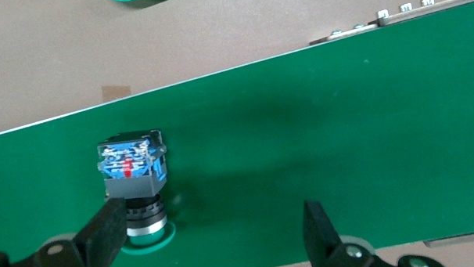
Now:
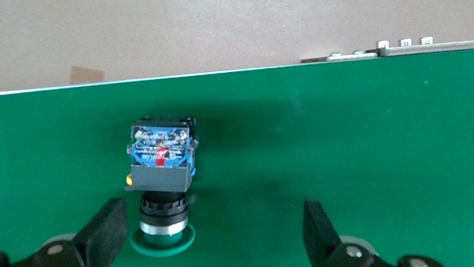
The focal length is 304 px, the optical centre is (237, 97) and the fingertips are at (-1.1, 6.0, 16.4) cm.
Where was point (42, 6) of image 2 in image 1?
[68, 38]
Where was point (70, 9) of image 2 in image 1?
[91, 36]
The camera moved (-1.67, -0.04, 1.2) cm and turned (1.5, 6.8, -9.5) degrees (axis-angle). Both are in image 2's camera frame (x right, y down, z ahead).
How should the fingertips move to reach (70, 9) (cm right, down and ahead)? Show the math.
Match in image 1: (91, 36)
Lens distortion: small, but the point shifts too little to triangulate reliably
Depth by eye: about 25.7 cm
Right of the camera: about -14.3 cm
Down from the camera: about -7.5 cm
Offset = (right, down, depth) - fingertips = (-14.3, -7.5, 25.7) - (-1.1, 6.0, 16.4) = (-13.2, -13.5, 9.3) cm
Would the fingertips close on that exact spot? no
